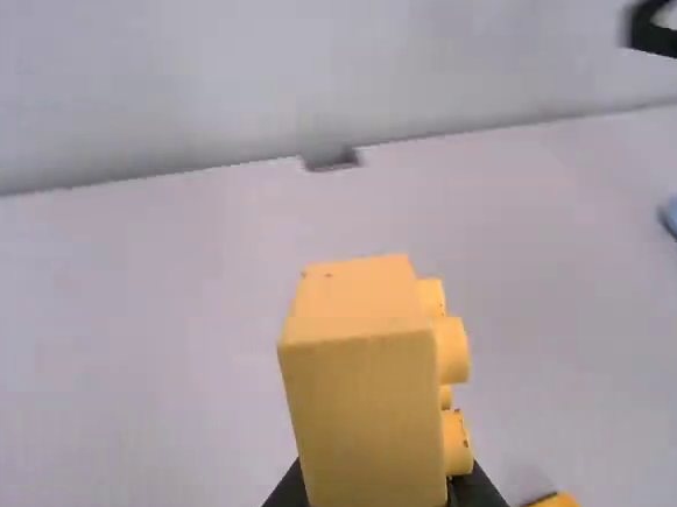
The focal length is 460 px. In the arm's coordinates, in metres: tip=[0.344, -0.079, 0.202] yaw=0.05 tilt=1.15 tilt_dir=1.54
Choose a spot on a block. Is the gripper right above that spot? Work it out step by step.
Block: pixel (364, 352)
Where the gripper would land: (382, 449)
Gap right in the image: about -0.010 m
Gap up in the image: about -0.006 m, after correcting for the viewing angle (in raw pixels, the point is above the landing spot)
Image right, in the arm's axes = (cos(yaw), sin(yaw)) = (cos(0.05), sin(0.05)) = (0.999, 0.050)
Image up, in the arm's axes = (-sin(yaw), cos(yaw)) = (-0.050, 0.999)
Move = gap right * image right + gap up * image up = -0.010 * (0.999, 0.050) + (-0.006) * (-0.050, 0.999) = (-0.010, -0.006) m
Goal = tip + move = (0.344, -0.079) + (-0.010, -0.006) = (0.334, -0.085) m
Distance to move = sqrt((-0.010)^2 + (-0.006)^2) = 0.012 m
Lined up (within 0.02 m)? 0.012 < 0.02, so yes
